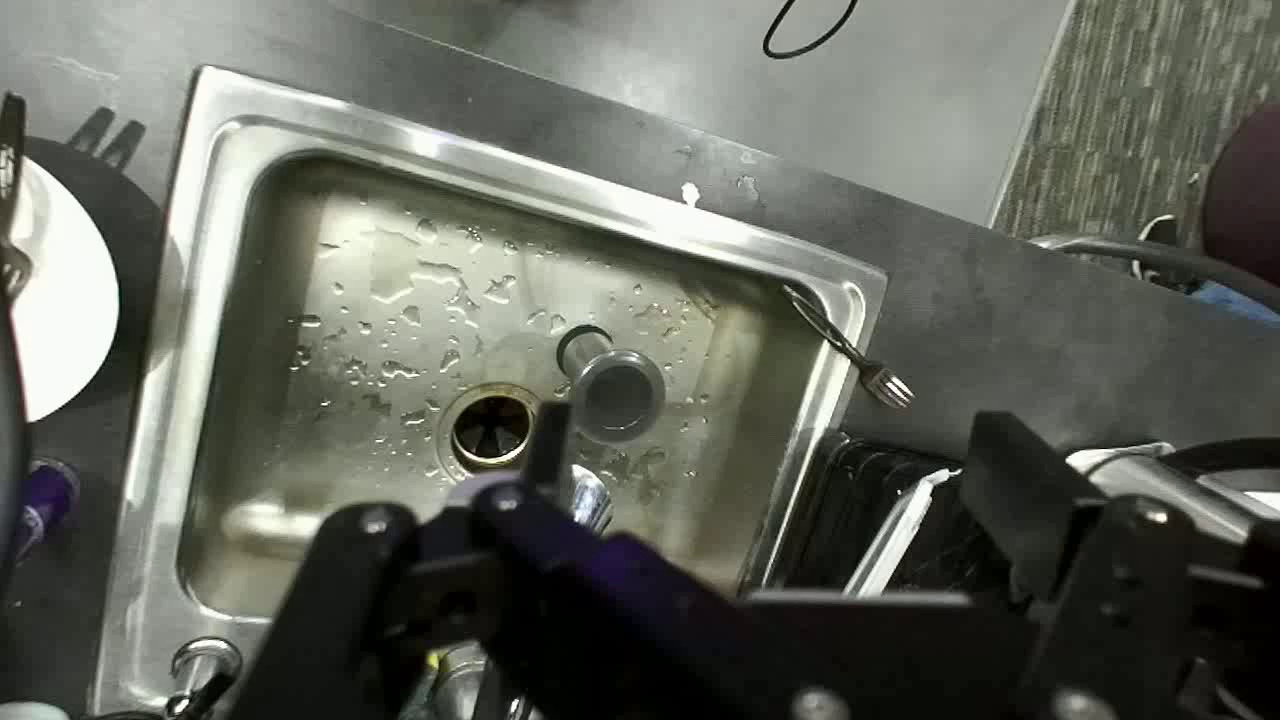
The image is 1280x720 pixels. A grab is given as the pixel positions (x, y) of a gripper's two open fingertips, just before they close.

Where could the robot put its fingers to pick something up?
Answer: [[572, 425], [652, 354]]

